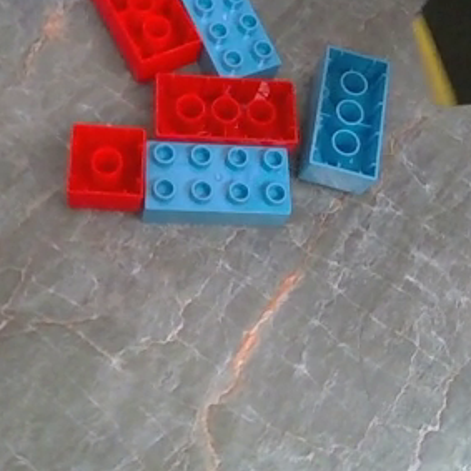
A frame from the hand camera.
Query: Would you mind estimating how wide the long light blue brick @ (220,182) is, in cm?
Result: about 3.4 cm
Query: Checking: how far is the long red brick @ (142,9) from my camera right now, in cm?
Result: about 31.8 cm
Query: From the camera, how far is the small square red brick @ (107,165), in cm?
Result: about 27.9 cm
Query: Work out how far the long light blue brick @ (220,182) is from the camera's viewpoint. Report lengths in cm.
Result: about 28.3 cm
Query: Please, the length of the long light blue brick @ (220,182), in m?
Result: about 0.062 m
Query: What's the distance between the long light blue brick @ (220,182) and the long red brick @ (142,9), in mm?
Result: about 98 mm
